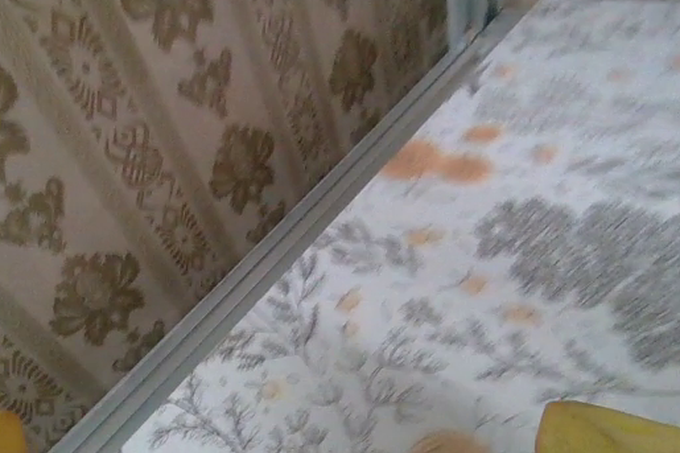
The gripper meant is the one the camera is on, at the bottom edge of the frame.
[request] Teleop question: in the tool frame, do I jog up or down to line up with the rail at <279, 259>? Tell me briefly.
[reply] It's down.
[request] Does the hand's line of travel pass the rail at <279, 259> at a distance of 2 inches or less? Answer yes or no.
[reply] no
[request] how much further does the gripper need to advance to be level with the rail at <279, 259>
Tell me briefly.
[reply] About 9.5 inches along the axis.
